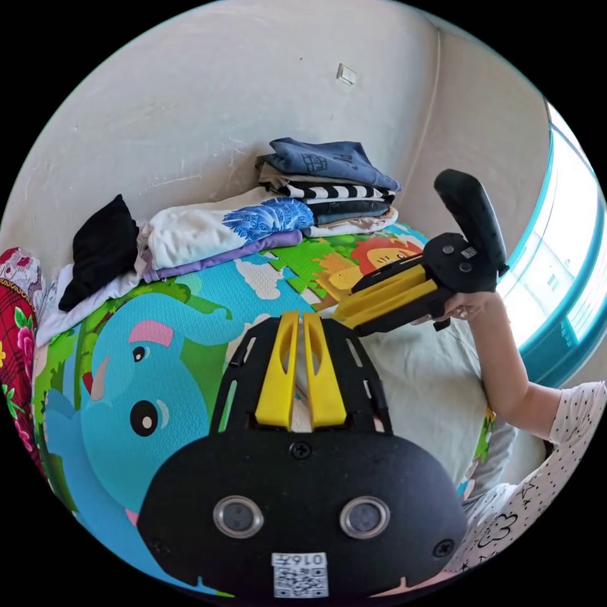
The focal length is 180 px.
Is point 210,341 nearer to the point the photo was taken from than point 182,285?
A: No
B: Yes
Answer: B
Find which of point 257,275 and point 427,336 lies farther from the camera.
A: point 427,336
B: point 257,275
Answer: B
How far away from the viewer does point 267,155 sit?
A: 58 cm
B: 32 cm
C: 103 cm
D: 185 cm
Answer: A
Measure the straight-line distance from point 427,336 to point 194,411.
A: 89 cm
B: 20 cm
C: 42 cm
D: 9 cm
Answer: C
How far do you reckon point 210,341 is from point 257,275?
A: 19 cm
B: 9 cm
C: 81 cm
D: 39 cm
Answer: A
